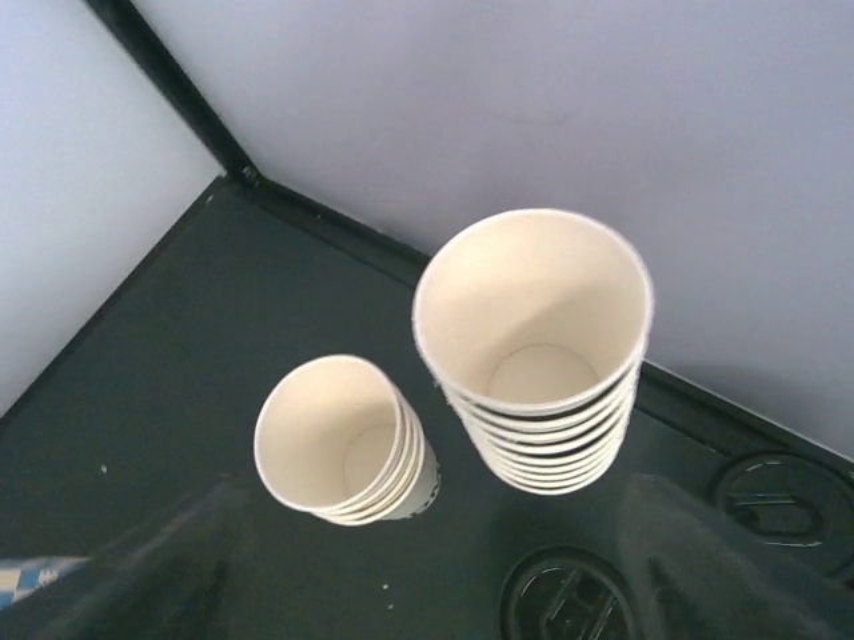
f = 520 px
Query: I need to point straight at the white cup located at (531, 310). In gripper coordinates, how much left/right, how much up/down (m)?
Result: 0.050 m right / 0.040 m down
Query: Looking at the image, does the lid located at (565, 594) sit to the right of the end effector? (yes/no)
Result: Yes
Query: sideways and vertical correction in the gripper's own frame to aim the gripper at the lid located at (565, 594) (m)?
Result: 0.078 m right / 0.202 m down
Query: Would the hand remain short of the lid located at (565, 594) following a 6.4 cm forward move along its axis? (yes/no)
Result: Yes
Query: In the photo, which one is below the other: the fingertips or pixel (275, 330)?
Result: The fingertips
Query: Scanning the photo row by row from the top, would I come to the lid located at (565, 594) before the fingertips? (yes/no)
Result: No
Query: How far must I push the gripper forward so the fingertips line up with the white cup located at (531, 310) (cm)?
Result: 17.4 cm
